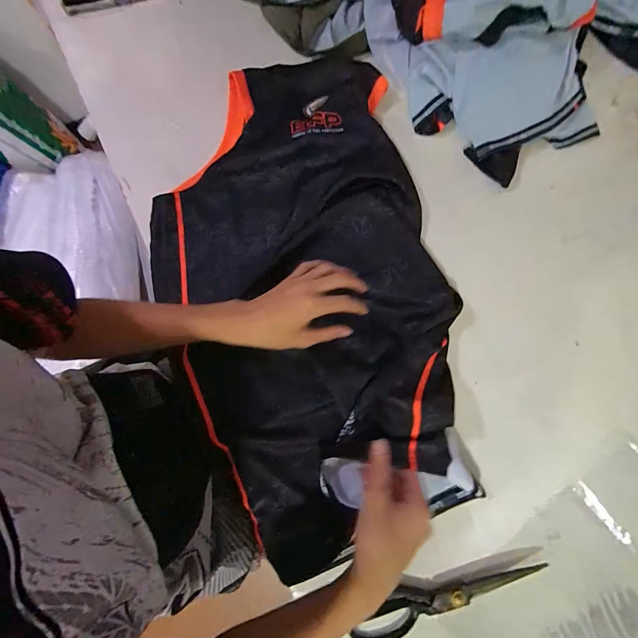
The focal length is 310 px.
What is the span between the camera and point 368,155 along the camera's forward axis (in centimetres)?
46.7

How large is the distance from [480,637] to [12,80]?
6.628 ft

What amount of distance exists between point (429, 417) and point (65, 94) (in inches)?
71.99

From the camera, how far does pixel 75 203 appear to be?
121.2cm

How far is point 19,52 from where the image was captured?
3.847 feet

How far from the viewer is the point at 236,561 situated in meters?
0.423

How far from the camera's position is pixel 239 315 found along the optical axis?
0.342 metres

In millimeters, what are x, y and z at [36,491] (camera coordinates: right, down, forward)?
(-206, 126, 221)

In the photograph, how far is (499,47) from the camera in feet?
1.522

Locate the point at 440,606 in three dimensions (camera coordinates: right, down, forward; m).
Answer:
(0.142, 0.339, 0.363)

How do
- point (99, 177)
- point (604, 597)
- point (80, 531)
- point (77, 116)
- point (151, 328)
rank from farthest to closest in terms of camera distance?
point (77, 116), point (99, 177), point (604, 597), point (151, 328), point (80, 531)

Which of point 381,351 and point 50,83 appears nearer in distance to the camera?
point 381,351

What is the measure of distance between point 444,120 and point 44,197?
147.6 centimetres

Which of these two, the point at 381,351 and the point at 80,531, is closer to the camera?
the point at 80,531

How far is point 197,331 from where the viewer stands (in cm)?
34.8

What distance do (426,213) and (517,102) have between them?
0.685ft

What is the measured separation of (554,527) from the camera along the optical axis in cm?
40.2

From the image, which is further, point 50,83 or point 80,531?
point 50,83

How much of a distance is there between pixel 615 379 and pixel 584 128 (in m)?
0.395

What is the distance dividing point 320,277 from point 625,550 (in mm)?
501

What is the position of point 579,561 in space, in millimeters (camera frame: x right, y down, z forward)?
(320, 299, 384)

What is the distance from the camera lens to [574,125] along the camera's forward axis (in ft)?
1.666

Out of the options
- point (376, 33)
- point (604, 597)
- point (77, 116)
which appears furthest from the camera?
point (77, 116)
